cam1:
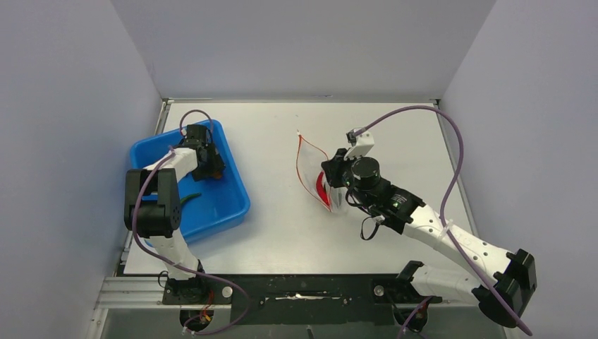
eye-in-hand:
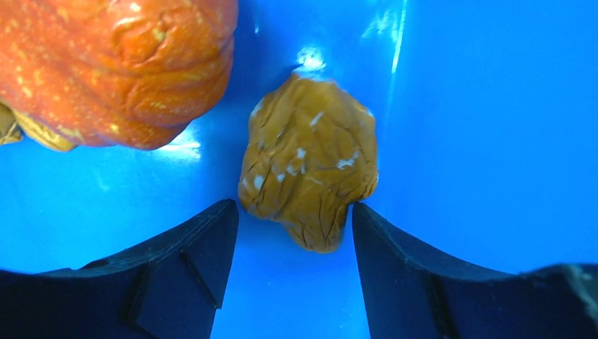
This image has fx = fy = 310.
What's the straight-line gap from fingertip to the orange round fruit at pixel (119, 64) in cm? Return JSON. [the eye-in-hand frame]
{"estimate_cm": 9.7}
